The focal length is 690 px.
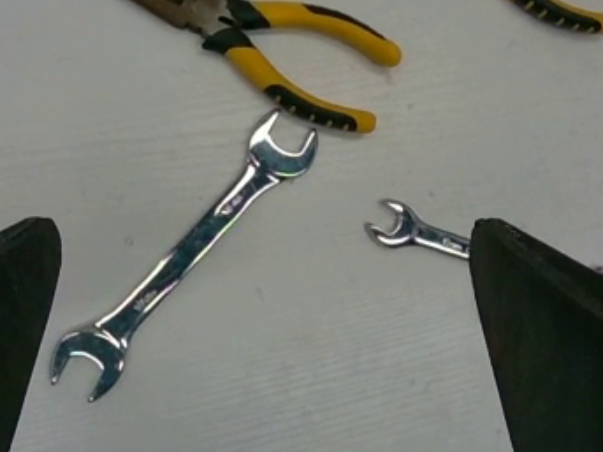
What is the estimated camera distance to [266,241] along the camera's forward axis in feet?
1.133

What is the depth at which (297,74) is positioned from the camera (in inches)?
13.93

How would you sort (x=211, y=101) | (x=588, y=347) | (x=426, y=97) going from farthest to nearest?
(x=426, y=97)
(x=211, y=101)
(x=588, y=347)

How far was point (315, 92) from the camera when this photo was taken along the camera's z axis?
35.5cm

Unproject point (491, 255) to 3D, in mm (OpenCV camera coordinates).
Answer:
(38, 6, 138)

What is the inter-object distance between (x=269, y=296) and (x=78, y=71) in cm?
14.6

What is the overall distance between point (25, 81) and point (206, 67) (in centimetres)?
8.8

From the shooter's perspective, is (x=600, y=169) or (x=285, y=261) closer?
(x=285, y=261)

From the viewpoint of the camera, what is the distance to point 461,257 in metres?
0.367

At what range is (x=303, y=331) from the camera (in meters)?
0.347

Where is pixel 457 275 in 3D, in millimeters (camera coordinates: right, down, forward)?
(82, 25, 366)

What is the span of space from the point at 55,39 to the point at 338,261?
17.9cm

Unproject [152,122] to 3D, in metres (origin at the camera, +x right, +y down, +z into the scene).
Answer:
(-0.074, -0.052, 0.337)

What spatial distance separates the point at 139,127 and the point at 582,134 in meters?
0.245

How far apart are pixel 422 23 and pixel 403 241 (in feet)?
0.395

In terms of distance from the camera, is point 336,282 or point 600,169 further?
point 600,169

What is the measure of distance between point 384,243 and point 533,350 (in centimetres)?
24.2

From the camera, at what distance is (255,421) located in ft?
1.113

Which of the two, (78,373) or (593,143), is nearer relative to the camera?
(78,373)

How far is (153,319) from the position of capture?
0.332 meters

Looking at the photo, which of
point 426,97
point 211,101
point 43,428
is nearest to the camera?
point 43,428

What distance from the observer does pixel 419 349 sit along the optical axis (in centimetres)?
35.9

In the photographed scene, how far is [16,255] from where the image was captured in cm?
12.8
